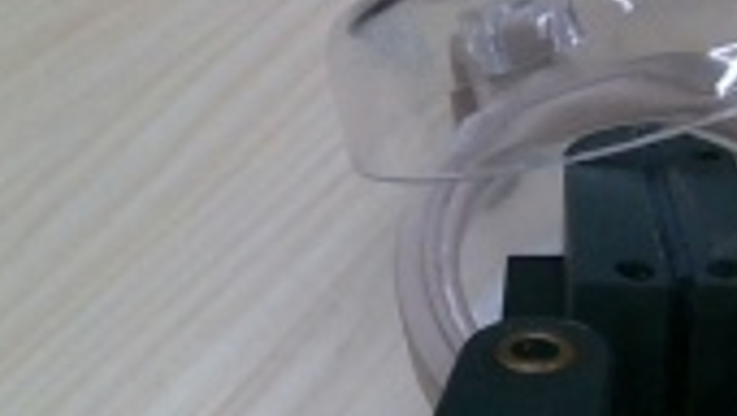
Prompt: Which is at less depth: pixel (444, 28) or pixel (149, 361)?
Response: Should be pixel (444, 28).

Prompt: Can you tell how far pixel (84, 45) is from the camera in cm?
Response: It's roughly 33.0 cm from the lens.

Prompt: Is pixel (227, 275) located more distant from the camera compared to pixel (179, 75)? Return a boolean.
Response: False

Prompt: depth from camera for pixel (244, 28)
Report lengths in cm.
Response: Depth: 32.4 cm.

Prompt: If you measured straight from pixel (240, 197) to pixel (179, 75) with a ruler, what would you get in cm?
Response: Estimated: 5.6 cm.

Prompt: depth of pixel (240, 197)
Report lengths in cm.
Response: The depth is 28.1 cm.

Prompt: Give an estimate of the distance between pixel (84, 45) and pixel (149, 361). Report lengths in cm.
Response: 12.4 cm

